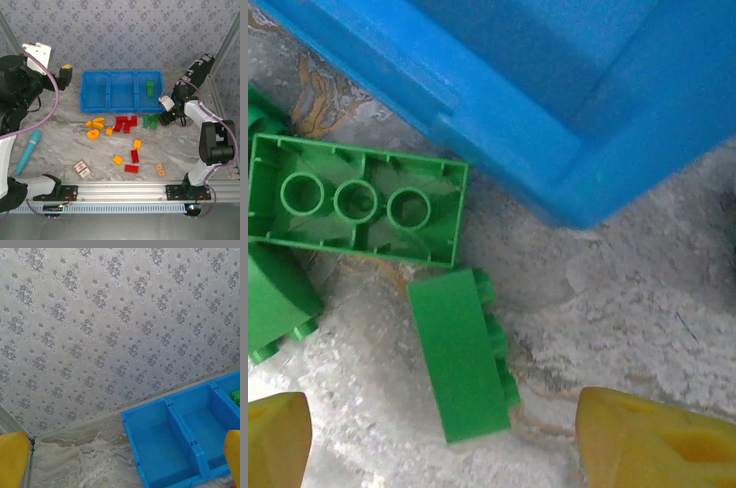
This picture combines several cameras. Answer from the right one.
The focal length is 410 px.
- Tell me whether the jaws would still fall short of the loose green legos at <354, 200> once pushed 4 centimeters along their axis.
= yes
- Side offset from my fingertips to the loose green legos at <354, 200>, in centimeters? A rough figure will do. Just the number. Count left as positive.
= 3
